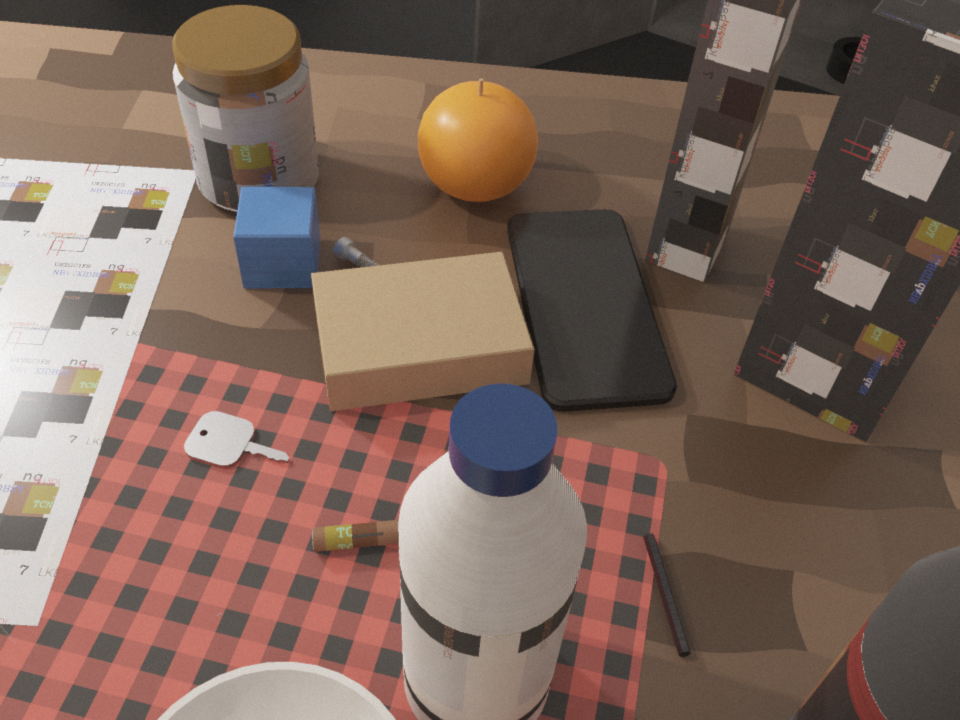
**Does the block at pixel (277, 237) measure less than 20 mm from side to side?**
no

**Give me the range from the camera to the battery. [mm]**
433 mm

**Find the distance between the jar and the camera. [mm]**
517 mm

